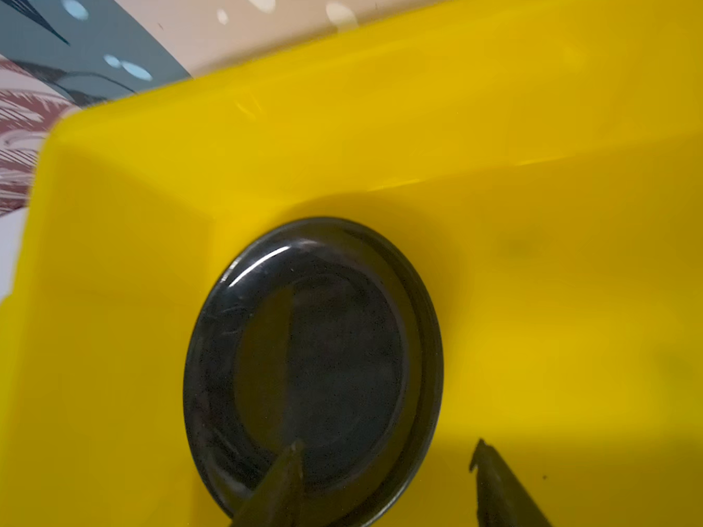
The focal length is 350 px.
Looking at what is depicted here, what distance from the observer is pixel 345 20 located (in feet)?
0.758

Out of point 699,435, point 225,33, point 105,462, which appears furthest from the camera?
point 225,33

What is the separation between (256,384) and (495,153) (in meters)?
0.175

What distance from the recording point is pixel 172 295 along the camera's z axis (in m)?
0.219

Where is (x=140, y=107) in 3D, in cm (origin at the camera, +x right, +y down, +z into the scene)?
(-8.9, -6.2, 16.2)

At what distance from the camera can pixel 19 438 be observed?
15.9 cm

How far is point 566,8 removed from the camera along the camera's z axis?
0.342 ft

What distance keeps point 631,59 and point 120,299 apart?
0.815 ft

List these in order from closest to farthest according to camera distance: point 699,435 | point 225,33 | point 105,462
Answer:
point 699,435
point 105,462
point 225,33

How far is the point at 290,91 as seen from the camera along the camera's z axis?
14.4 centimetres

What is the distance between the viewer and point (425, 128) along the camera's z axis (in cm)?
16.0

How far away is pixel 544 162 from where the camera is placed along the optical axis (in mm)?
178

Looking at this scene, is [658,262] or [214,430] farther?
[214,430]

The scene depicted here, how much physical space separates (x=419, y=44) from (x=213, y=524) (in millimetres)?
243

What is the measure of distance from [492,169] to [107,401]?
225mm

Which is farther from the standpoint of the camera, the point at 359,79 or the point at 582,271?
the point at 582,271

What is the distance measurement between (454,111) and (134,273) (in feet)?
0.591

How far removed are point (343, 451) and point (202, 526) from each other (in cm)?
9.5

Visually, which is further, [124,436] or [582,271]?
[124,436]

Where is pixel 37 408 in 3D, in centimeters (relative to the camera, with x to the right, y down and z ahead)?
(-13.0, 5.7, 16.4)

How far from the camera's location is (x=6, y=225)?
35.1 cm

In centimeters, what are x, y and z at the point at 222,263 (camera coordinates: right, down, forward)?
(-8.1, 0.0, 23.9)

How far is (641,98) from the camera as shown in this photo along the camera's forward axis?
136mm
